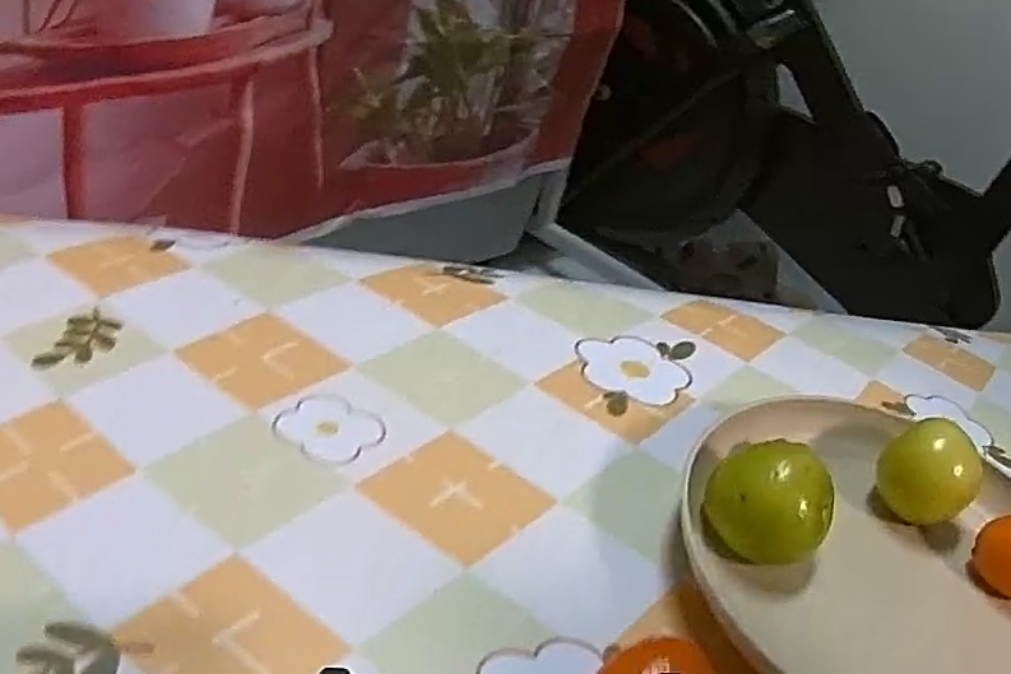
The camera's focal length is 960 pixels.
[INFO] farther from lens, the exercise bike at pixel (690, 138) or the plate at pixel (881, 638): the exercise bike
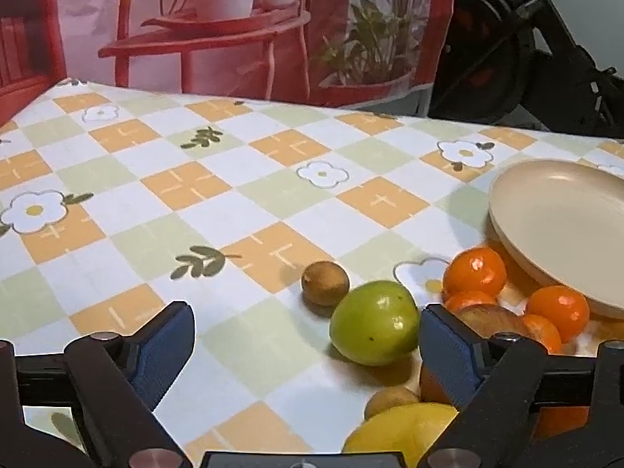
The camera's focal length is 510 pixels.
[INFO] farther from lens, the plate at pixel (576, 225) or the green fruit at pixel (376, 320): the plate
